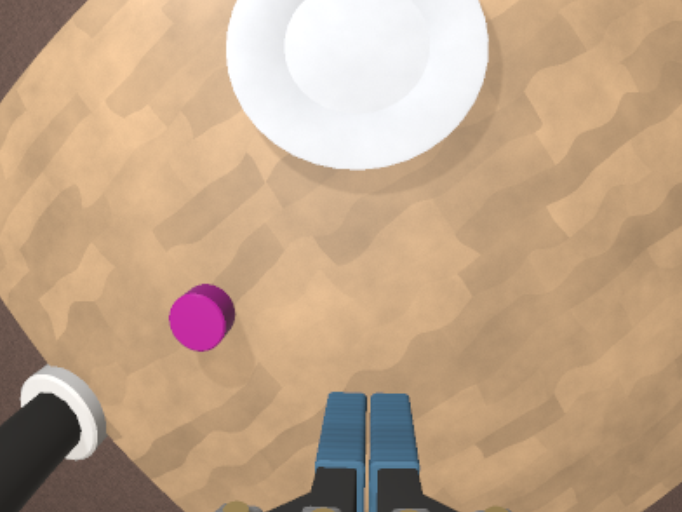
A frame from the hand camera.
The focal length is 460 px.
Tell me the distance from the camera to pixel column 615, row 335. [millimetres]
Its depth is about 323 millimetres.
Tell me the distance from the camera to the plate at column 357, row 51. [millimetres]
Its depth is about 290 millimetres.
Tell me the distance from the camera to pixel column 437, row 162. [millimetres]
Its depth is about 306 millimetres.
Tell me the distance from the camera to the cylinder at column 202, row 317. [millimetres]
Its depth is about 307 millimetres.
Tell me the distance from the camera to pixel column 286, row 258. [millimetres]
Its depth is about 325 millimetres.
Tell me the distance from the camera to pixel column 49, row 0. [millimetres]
Its depth is about 1066 millimetres.
